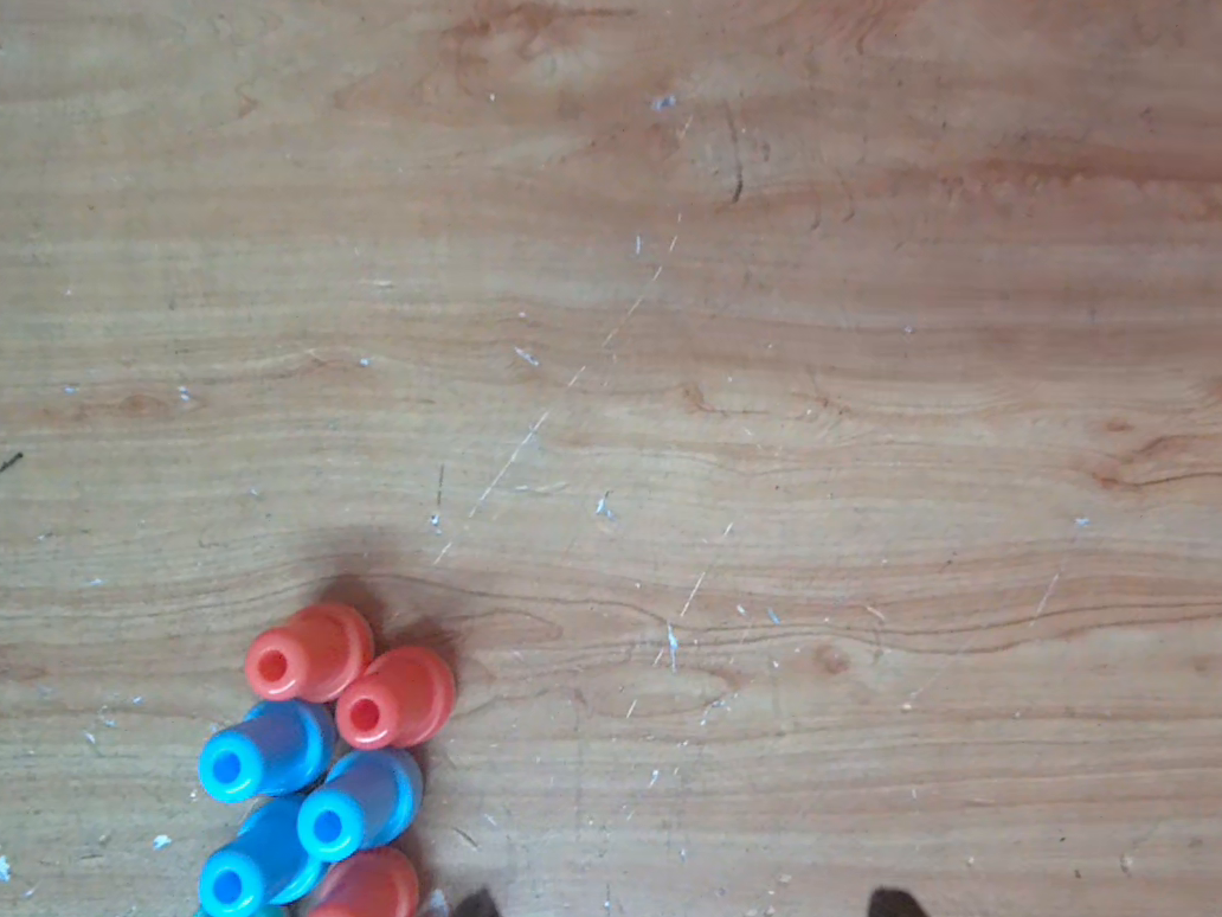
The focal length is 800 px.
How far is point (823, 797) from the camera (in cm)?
23.2
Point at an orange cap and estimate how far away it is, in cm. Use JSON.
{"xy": [366, 897], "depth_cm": 21.0}
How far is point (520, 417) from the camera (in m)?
0.245
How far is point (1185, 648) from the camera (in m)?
0.232
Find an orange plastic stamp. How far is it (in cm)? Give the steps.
Pixel: (397, 704)
Edge pixels: (353, 747), (443, 661)
Span in pixels = √((443 − 353)² + (747 − 661)²) = 124 px
True span ≈ 3.2 cm
Distance from the camera = focal length × true span ÷ span in pixels = 800 × 3.2 ÷ 124 = 20.6 cm
